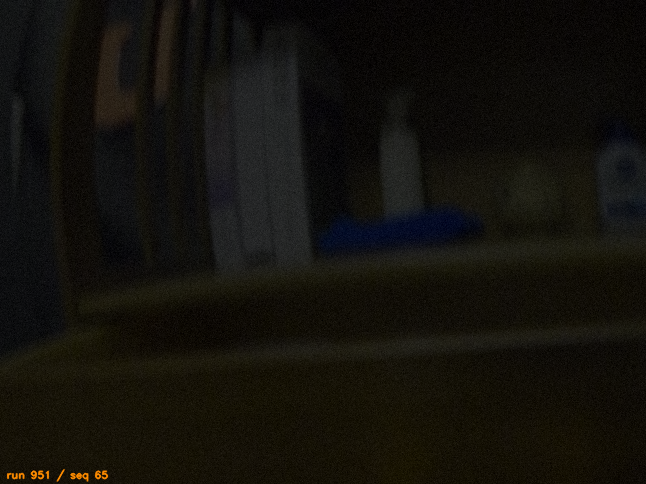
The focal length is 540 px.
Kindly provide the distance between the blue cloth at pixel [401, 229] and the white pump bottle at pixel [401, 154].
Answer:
14.1 centimeters.
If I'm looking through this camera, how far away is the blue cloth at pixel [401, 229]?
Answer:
48.7 centimeters.
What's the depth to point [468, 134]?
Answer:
60.5 centimeters.
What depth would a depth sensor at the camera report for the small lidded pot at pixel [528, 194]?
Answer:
51.0 centimeters.
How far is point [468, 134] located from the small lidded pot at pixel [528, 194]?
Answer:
13.6 centimeters.
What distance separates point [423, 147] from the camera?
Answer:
62.3 centimeters.
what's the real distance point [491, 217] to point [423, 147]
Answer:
14.0 centimeters.
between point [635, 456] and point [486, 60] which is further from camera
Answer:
Point [486, 60].
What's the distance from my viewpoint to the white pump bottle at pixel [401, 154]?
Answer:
58.7 centimeters.
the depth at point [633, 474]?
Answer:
9.9 centimeters.
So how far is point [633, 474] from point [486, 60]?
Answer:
60.2 centimeters.
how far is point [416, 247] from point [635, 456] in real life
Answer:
28.4 centimeters.
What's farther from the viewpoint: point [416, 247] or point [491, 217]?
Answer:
Point [491, 217].
